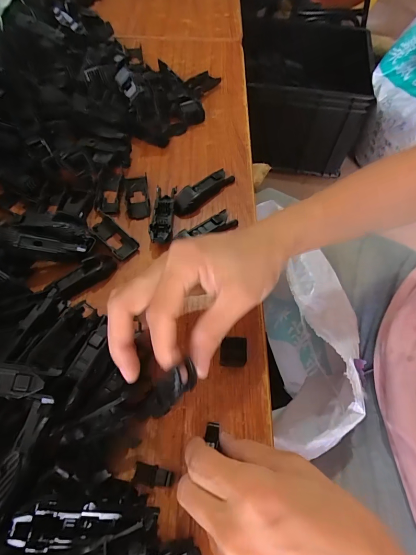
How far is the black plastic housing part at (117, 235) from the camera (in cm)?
30.1
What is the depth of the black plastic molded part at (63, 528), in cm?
16.5
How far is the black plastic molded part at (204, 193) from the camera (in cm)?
32.6
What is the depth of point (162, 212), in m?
0.302
